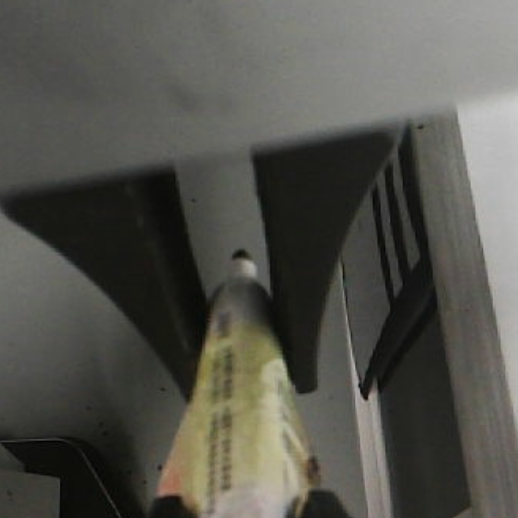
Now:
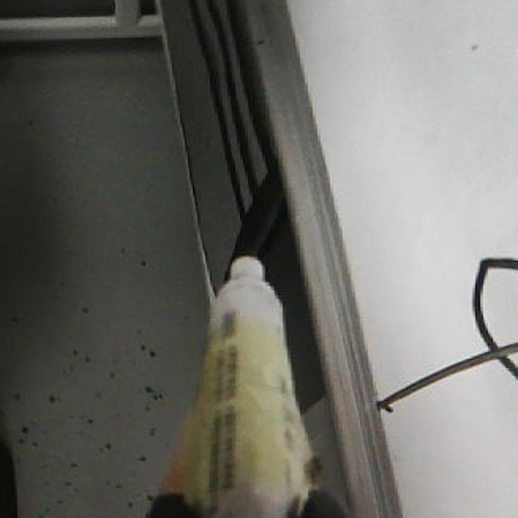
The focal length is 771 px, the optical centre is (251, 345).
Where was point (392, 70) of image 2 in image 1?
out of view
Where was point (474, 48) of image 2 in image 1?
out of view
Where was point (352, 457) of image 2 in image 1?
out of view
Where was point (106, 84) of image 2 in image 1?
hidden
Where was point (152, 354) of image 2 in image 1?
hidden
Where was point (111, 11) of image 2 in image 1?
hidden
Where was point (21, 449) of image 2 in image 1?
out of view
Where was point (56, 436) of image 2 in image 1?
hidden
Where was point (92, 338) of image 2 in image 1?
hidden
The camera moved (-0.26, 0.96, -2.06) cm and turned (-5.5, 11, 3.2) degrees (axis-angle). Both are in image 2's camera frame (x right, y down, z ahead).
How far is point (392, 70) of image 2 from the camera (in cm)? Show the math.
In image 1: out of view, so can't triangulate
Depth by eye ≈ 29.8 cm
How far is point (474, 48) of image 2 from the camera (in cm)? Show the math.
In image 1: out of view, so can't triangulate
Depth by eye ≈ 27.8 cm
